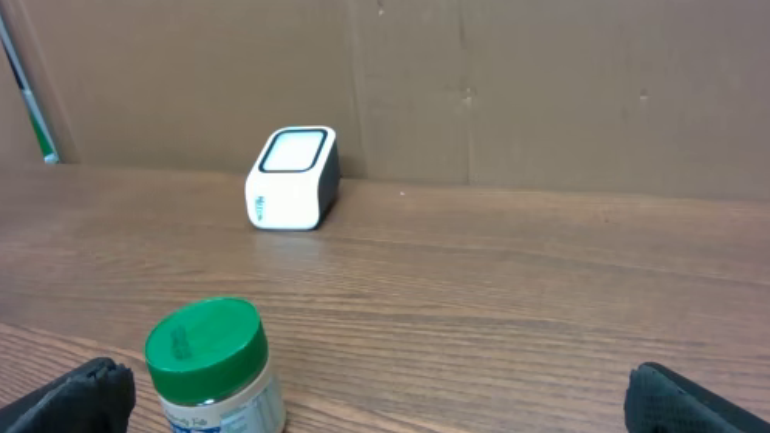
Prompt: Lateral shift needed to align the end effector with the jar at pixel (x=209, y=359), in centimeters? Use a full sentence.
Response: Compared with the fingertips, the jar at pixel (x=209, y=359) sits off to the side by 9.5 cm left.

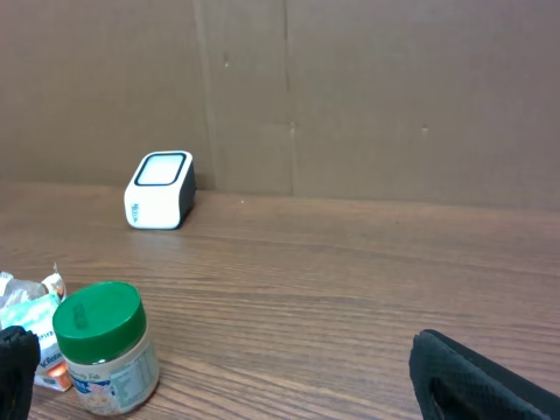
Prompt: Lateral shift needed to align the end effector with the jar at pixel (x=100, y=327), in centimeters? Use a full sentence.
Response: Compared with the fingertips, the jar at pixel (x=100, y=327) sits off to the side by 9.2 cm left.

